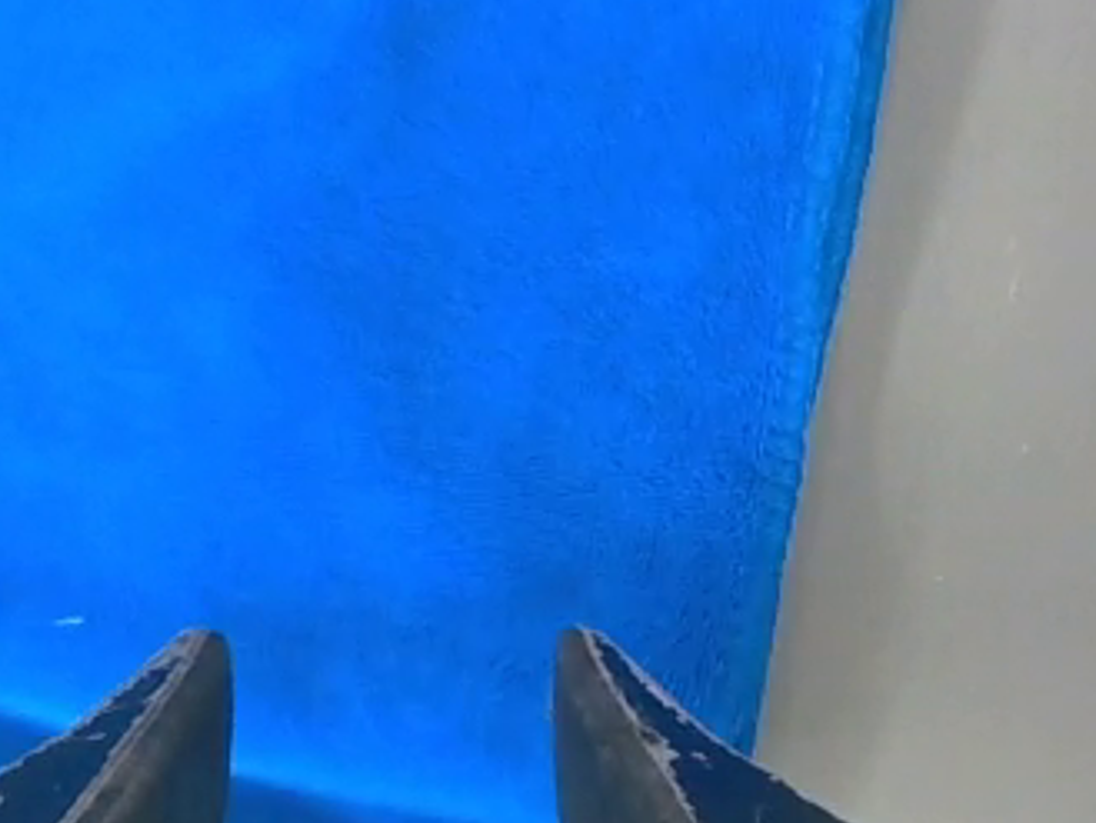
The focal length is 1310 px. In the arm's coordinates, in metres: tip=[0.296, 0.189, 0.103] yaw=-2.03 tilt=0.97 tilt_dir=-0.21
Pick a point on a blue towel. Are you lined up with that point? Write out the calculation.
Blue towel: at (34, 254)
Going straight down, the gripper lands at: (549, 624)
Offset right in the picture ≈ -0.103 m
Offset up in the picture ≈ 0.070 m
Picture right, in the arm's axes = (cos(yaw), sin(yaw)) = (cos(-2.03), sin(-2.03)) = (-0.443, -0.896)
Picture up, in the arm's axes = (-sin(yaw), cos(yaw)) = (0.896, -0.443)
Move = offset right × picture right + offset up × picture up = -0.103 × (-0.443, -0.896) + 0.070 × (0.896, -0.443) = (0.108, 0.061) m
Target = tip + move = (0.296, 0.189) + (0.108, 0.061) = (0.404, 0.250) m
Distance to move = √(0.108² + 0.061²) = 0.124 m
Lined up (within 0.02 m)? 0.124 ≥ 0.02, so no
